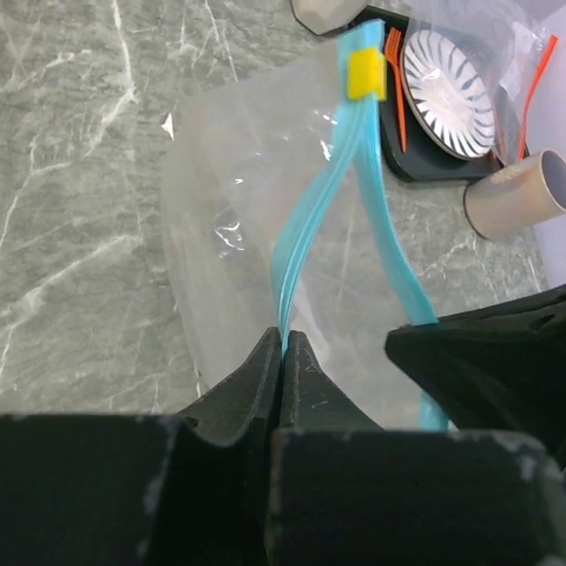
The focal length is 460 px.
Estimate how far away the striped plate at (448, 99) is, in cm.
64.6
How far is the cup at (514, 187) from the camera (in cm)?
59.1
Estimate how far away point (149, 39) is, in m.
0.419
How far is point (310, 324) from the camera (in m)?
0.445
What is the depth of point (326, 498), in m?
0.030
